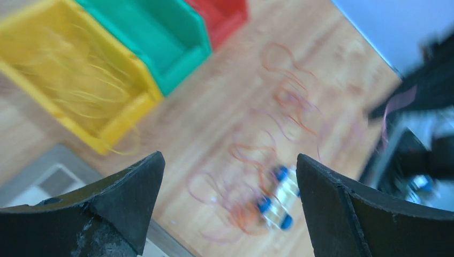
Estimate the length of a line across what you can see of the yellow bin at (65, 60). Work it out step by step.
Physical size ≈ 12.0 cm
Edges: (42, 105), (107, 32)
Size in pixels = √((107 − 42)² + (105 − 32)²) = 98 px
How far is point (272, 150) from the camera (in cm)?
43.4
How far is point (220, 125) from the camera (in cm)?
41.0
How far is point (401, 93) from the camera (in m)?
0.193
